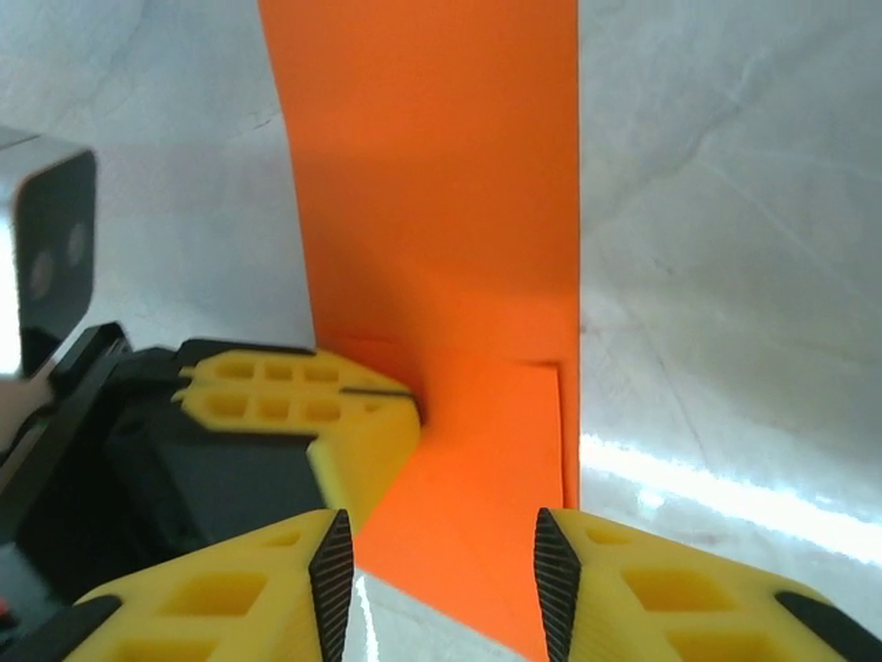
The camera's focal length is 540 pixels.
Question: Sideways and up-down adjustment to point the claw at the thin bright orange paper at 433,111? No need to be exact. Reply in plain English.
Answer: 2 mm left and 63 mm up in the gripper's own frame.

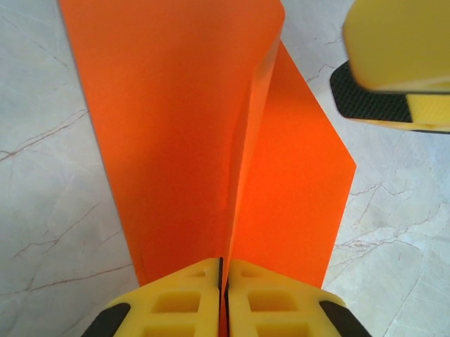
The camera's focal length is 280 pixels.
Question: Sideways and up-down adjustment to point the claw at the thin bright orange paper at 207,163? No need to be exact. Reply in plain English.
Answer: 7 mm left and 24 mm up in the gripper's own frame.

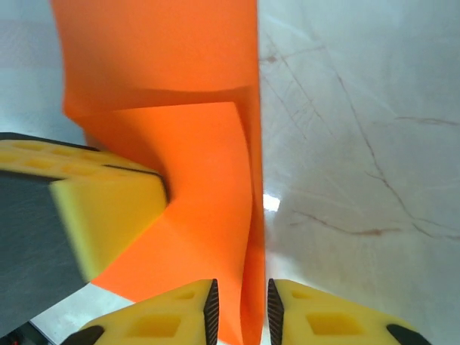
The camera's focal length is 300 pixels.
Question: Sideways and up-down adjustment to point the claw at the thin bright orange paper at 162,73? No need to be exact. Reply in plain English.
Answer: 28 mm left and 61 mm up in the gripper's own frame.

